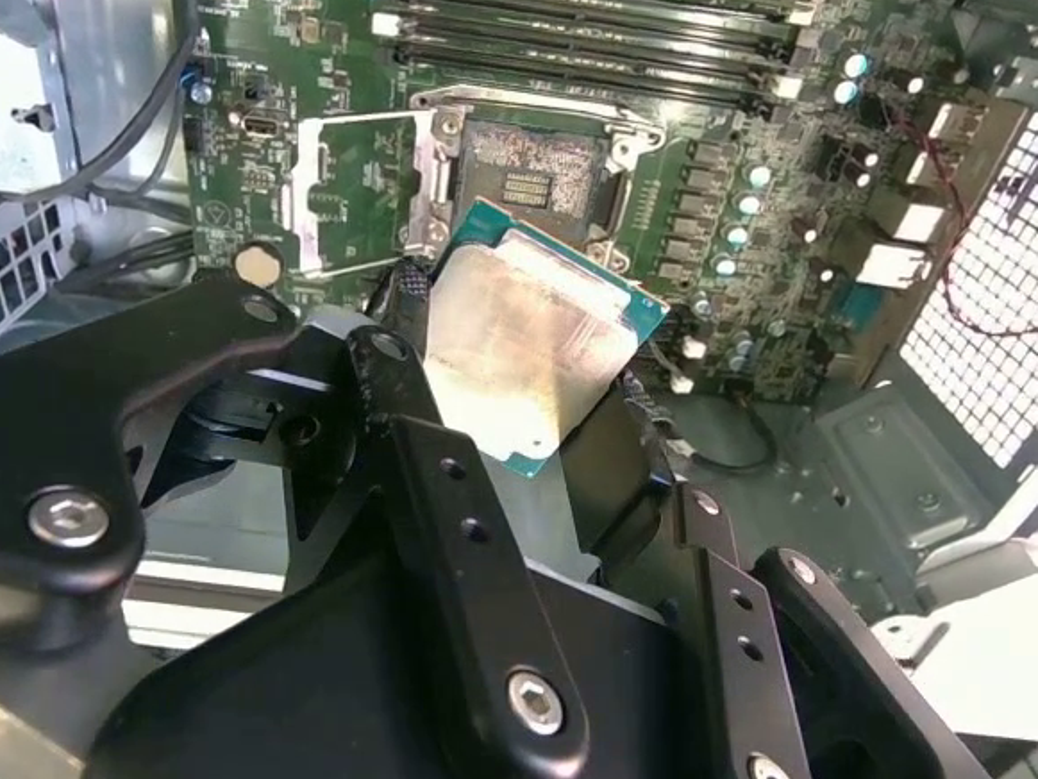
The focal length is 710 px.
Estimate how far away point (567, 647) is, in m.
0.078
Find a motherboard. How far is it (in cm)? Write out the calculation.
Location: (699, 129)
Edge pixels: (192, 186), (929, 186)
Size in pixels = 929 − 192 = 737 px
Actual size ≈ 30.1 cm
Distance from the camera = focal length × actual size ÷ size in pixels = 710 × 30.1 ÷ 737 = 29.0 cm
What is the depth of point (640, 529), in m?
0.121
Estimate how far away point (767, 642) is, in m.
0.087
